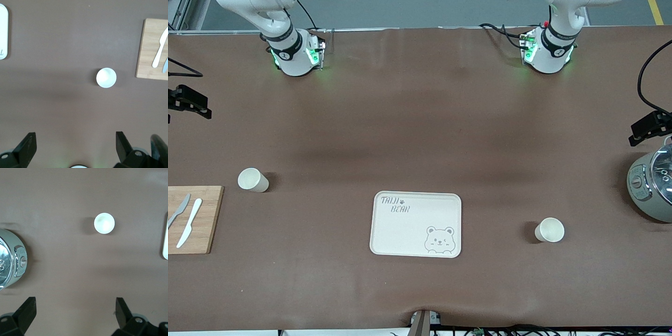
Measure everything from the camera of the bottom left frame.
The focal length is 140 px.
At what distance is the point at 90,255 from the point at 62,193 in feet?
0.94

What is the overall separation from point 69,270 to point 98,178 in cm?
41.3

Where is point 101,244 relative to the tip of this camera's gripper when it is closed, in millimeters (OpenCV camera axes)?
(86, -99, 436)

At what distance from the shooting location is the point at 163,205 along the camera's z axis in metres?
0.58

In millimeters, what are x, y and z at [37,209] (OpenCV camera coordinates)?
(-200, -181, 582)

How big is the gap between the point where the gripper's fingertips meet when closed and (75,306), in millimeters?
500

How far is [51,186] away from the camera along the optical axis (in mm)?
572

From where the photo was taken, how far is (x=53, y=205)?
58.0 centimetres

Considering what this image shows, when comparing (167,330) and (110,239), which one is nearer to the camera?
(167,330)

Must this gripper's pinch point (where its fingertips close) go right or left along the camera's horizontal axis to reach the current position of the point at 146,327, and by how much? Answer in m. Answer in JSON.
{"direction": "right", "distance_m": 0.056}

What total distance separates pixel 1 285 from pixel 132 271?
545 millimetres

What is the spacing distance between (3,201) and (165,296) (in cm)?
84.4

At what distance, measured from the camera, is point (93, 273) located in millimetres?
611

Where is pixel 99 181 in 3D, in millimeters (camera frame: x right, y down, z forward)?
(64, -299, 573)

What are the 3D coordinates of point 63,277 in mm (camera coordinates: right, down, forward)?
(-92, 116, 612)

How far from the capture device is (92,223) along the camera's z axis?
1.936 feet

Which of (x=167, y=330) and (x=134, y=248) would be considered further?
(x=134, y=248)

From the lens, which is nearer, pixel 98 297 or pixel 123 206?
pixel 123 206

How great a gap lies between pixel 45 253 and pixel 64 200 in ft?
0.79

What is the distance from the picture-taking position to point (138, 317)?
10.9 centimetres

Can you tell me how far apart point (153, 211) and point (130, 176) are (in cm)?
17.8

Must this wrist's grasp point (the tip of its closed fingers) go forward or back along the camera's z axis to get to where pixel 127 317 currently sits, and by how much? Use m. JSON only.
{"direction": "back", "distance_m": 0.050}

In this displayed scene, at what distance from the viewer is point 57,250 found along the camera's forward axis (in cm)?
60.0

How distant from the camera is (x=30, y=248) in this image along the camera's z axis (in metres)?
0.60

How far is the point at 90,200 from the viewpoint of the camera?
58.0 cm
